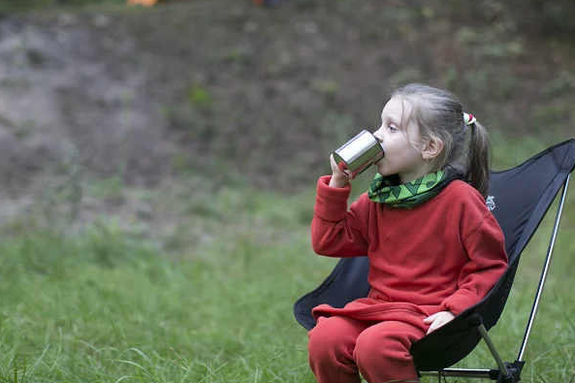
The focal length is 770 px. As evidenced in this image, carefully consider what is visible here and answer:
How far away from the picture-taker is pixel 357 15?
9.11m

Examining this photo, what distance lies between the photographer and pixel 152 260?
15.7 feet

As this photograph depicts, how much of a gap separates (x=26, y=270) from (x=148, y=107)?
342cm

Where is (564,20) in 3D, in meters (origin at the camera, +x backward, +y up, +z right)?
(-8.51, 1.87, 3.04)

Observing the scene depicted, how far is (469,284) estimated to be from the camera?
2.22 m

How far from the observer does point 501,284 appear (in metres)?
2.20

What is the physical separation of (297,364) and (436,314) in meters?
0.98

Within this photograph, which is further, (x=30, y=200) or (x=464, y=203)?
(x=30, y=200)

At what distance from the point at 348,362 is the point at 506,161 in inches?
176

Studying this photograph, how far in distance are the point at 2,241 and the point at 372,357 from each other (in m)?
3.40

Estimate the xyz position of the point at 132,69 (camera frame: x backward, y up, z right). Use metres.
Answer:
(-7.98, 1.25, -1.59)

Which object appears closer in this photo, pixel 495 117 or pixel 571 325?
pixel 571 325

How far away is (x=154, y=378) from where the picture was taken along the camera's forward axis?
106 inches

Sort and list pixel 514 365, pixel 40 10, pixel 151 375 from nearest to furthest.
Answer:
pixel 514 365
pixel 151 375
pixel 40 10

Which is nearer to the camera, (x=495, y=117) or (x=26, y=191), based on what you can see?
(x=26, y=191)

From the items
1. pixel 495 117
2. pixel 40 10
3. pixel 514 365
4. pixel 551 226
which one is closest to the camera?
pixel 514 365

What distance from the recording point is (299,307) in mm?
2481

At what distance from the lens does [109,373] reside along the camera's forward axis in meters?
2.83

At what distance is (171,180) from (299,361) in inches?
146

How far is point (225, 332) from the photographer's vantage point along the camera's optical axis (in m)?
3.58

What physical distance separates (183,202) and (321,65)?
9.89 feet

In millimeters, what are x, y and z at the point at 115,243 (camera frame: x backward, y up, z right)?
(-4838, -328, -1073)

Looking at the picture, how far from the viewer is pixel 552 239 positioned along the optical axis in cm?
251
